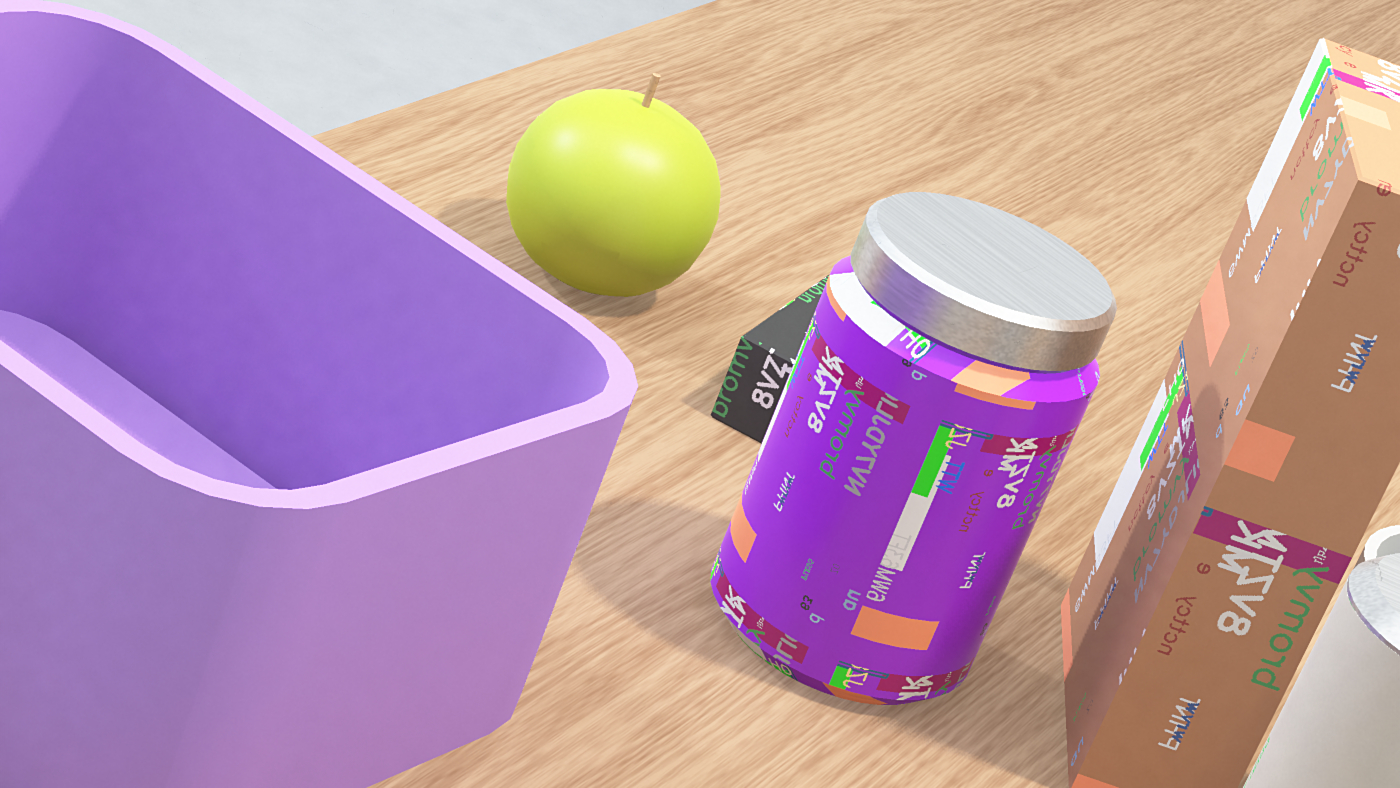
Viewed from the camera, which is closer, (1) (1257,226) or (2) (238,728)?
(2) (238,728)

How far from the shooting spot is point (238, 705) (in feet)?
2.229

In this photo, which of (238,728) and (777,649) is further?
(777,649)

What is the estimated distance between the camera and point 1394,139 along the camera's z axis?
0.799m

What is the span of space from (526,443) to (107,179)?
0.184 metres

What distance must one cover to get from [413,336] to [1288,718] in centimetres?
23.0

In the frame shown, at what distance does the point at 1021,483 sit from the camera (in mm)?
819

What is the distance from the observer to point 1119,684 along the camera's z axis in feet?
2.713

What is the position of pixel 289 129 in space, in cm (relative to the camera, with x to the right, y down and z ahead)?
(-9.9, -6.4, 81.4)

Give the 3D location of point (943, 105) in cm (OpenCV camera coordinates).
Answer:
(9.0, -10.7, 125.2)

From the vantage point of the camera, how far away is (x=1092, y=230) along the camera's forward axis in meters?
1.192

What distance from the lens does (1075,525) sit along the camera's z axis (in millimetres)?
977

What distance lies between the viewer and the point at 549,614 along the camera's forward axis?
2.529 ft

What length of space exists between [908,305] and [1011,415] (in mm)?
36

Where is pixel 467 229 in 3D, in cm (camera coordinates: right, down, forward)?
(-7.0, -4.9, 101.3)

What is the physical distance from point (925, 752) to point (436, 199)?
27.5 cm

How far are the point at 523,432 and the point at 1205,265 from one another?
53.0cm

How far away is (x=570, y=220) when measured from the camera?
3.185 ft

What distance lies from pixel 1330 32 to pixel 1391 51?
3.0 centimetres

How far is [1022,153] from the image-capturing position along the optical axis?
4.056 ft

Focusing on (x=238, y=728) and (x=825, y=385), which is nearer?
(x=238, y=728)
